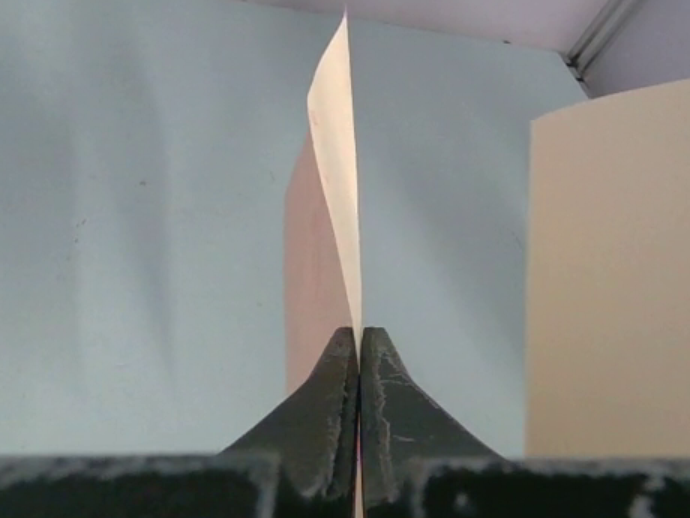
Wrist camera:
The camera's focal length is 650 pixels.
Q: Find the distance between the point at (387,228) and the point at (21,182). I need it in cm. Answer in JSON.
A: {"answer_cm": 27.9}
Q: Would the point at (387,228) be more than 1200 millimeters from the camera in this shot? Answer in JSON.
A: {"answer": false}
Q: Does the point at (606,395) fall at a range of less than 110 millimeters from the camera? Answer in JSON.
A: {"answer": false}
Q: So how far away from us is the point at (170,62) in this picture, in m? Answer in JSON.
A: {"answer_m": 0.573}
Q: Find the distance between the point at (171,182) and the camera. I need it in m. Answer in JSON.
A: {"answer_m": 0.496}
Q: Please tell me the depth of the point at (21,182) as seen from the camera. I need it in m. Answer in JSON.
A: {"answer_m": 0.450}
